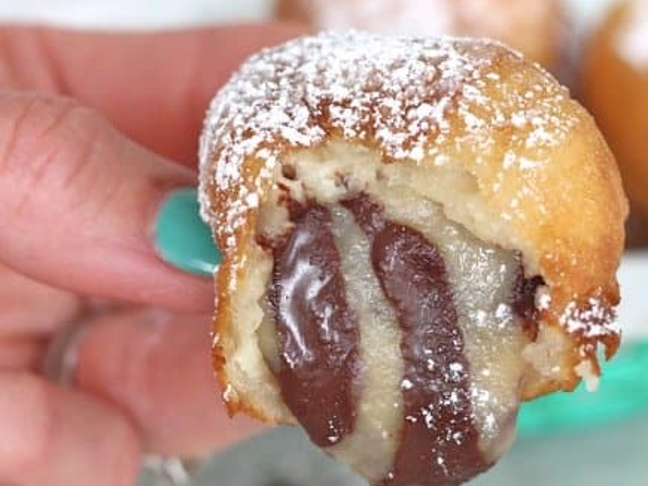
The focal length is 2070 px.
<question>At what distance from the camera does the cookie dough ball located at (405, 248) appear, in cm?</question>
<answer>Estimated at 18.7 cm.</answer>
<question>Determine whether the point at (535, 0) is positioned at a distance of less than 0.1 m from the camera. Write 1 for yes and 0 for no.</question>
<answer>0</answer>
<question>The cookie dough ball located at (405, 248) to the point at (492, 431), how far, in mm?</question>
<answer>Somewhere around 19 mm.</answer>
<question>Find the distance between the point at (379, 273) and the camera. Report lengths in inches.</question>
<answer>Depth: 7.4 in.</answer>
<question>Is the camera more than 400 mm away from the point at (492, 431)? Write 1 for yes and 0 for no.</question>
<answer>0</answer>
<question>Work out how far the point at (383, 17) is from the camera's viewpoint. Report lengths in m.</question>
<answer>Around 0.297 m.</answer>
